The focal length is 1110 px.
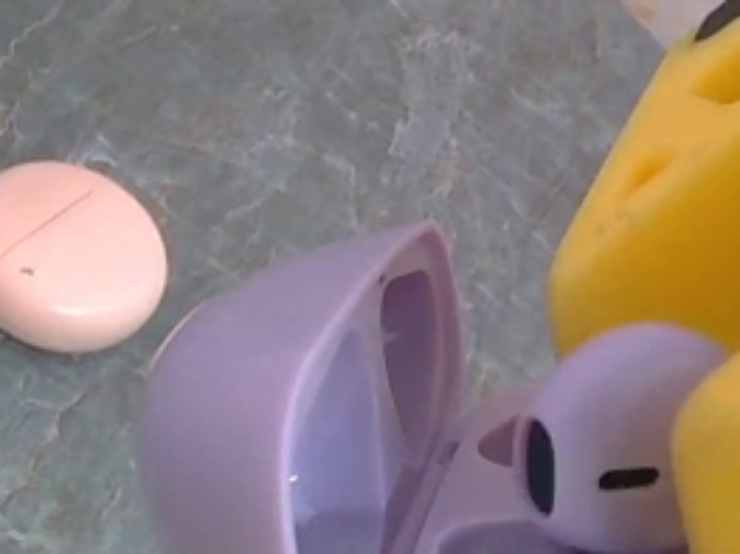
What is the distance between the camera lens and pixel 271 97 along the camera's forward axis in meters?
0.378

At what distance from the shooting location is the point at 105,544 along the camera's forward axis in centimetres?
26.2

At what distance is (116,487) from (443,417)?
7.57 inches

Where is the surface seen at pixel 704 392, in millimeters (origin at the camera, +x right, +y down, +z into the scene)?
(18, 6, 59)

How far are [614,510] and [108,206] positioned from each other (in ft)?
0.764

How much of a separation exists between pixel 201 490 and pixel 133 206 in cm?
23.5

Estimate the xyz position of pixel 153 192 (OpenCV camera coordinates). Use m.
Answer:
(-0.061, -0.024, 0.327)

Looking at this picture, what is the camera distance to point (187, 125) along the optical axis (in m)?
0.348

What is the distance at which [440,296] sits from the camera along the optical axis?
0.096m

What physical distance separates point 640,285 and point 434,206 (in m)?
0.315

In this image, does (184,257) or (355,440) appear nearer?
(355,440)

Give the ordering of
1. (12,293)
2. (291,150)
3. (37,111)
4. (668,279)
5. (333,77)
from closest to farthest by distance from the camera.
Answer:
(668,279), (12,293), (37,111), (291,150), (333,77)

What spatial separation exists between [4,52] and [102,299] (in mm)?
93

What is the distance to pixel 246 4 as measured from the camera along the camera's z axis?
39.7cm

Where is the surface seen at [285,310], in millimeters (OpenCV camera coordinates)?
(-5, 2, 73)

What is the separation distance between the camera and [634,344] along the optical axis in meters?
0.071

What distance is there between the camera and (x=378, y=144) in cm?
39.7

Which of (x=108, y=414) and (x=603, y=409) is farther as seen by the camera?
(x=108, y=414)

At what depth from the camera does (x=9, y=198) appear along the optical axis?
274mm

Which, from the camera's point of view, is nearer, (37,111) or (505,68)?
(37,111)

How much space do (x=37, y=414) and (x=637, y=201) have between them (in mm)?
215

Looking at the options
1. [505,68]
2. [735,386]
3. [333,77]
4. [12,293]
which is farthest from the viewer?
[505,68]

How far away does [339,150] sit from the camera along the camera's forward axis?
383 millimetres
